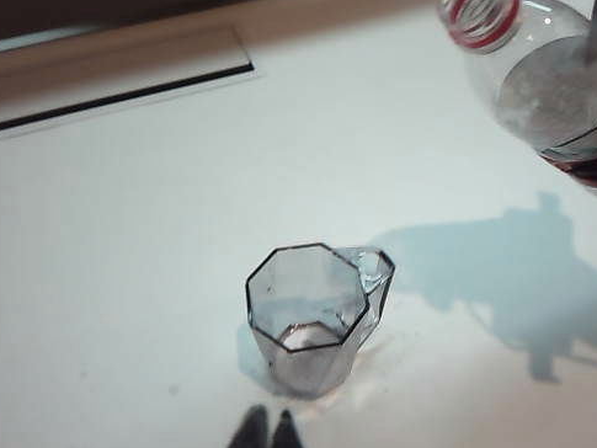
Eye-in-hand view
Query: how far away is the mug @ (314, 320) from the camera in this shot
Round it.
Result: 44 cm
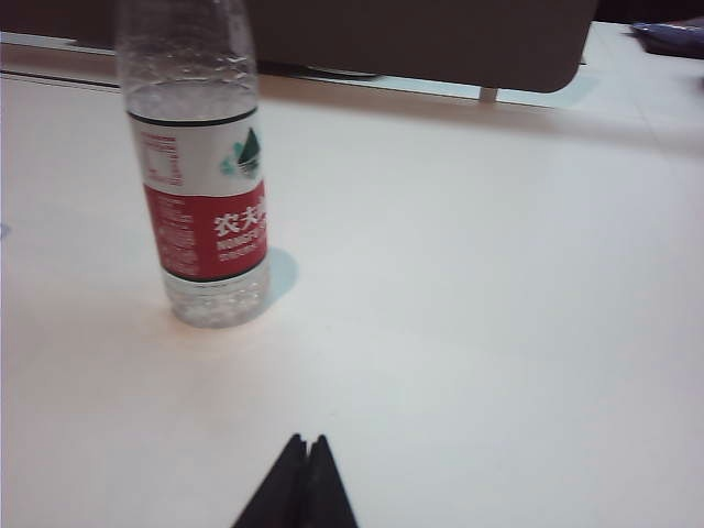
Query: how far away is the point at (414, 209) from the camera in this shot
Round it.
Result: 43 cm
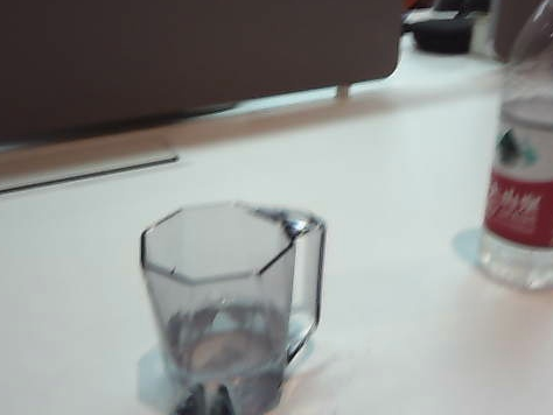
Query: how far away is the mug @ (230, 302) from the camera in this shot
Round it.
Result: 25 cm
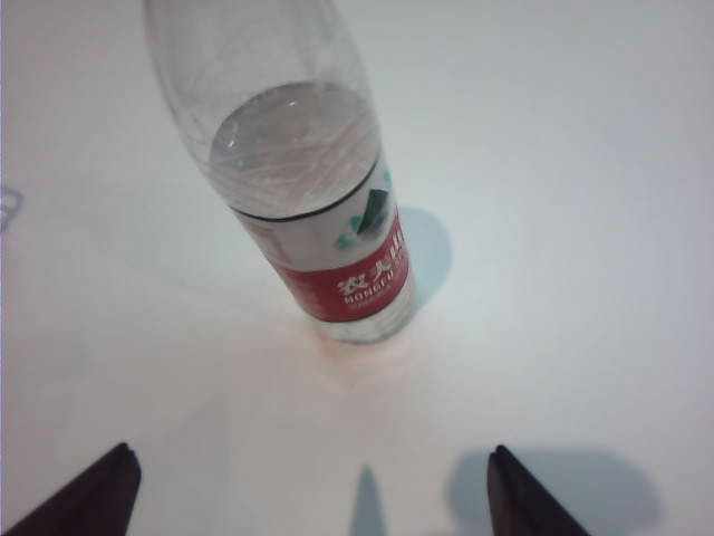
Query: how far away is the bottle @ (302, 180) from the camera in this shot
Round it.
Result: 16 cm
